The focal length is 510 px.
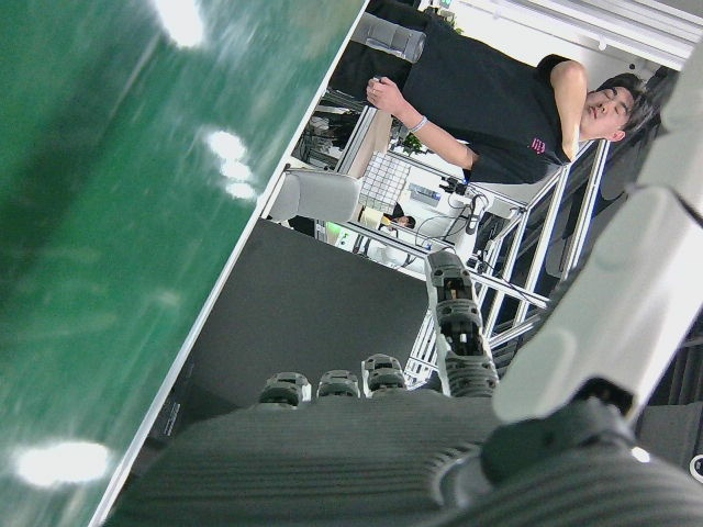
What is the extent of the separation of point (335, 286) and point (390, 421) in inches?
18.35

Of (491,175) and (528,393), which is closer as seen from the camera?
(528,393)

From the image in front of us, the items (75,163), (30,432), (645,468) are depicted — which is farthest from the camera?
(30,432)

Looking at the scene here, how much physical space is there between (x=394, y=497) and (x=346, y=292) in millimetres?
481

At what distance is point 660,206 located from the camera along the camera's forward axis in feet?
0.229

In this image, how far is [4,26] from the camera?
0.077 m

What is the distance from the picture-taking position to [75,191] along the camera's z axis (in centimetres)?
11.1

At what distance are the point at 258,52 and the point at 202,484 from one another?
148 millimetres

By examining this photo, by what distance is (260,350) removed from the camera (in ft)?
1.857

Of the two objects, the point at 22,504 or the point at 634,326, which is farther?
the point at 22,504

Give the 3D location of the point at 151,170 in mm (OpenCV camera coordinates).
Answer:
(-55, -26, 140)

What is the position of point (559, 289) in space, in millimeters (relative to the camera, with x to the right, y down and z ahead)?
(32, 3, 79)

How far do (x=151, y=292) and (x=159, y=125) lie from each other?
65 millimetres

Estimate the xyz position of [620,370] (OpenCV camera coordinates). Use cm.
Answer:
(3.6, 1.4, 6.9)

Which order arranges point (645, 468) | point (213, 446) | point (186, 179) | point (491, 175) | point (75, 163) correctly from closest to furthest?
point (645, 468) → point (213, 446) → point (75, 163) → point (186, 179) → point (491, 175)

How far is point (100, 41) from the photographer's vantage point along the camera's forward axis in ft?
0.323

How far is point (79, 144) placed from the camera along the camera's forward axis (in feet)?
0.347

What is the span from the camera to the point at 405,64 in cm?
138.3

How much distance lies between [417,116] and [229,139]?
4.176ft

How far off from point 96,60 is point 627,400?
0.110 m

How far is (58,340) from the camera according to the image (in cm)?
13.1

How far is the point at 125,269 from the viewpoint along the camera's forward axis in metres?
0.150
